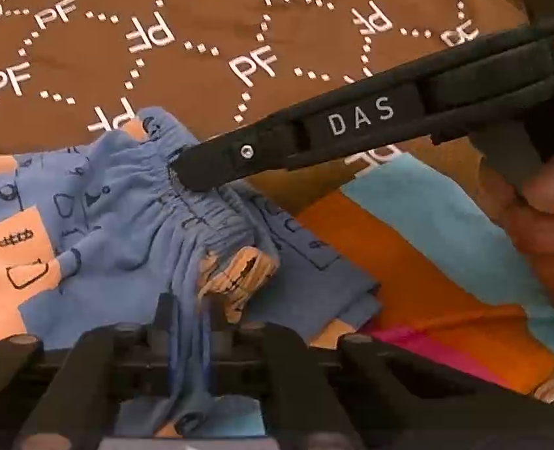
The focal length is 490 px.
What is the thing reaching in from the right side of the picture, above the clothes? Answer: It is a black gripper tool held by a hand.
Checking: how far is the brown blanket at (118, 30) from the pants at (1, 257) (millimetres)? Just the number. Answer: 209
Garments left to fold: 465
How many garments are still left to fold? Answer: There are 465 garments left to fold.
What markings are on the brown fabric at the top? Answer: It has white letters and lines of small white dots or squares.
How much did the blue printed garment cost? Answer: Can't tell from the photo.
